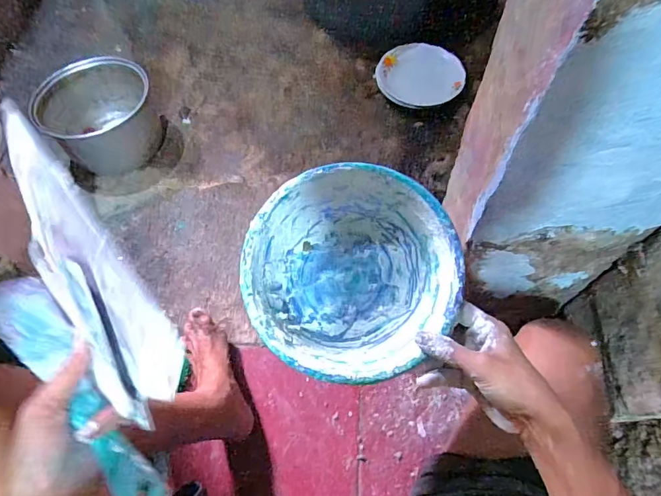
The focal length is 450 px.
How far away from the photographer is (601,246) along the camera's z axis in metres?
0.510

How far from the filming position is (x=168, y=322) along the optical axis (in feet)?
2.617

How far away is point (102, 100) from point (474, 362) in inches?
42.78

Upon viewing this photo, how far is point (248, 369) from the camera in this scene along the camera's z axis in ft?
2.509

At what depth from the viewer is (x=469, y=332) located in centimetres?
40.7

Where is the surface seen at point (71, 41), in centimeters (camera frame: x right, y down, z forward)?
(-74.8, -59.5, 127.9)

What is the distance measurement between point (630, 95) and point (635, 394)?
0.358m

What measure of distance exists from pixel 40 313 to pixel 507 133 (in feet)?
1.367

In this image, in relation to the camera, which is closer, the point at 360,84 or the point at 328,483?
the point at 328,483

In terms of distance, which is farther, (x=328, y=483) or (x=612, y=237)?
(x=328, y=483)

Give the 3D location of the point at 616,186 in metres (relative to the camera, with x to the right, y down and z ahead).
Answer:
(0.262, -0.057, 0.410)

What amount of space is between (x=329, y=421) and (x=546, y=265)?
0.411m

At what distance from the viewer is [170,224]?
949mm

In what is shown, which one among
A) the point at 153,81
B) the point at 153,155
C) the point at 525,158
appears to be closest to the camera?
the point at 525,158

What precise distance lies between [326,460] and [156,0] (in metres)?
1.319

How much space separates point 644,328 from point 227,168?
847mm

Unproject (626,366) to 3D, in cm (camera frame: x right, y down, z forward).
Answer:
(33.9, 13.6, 51.3)

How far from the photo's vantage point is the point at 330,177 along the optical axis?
0.430 metres

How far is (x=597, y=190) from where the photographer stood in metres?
0.418

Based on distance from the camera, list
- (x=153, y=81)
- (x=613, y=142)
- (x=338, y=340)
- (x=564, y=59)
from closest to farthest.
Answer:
(x=564, y=59) < (x=613, y=142) < (x=338, y=340) < (x=153, y=81)

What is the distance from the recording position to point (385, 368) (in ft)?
1.293

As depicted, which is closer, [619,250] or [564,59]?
[564,59]

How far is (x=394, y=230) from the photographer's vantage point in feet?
1.552
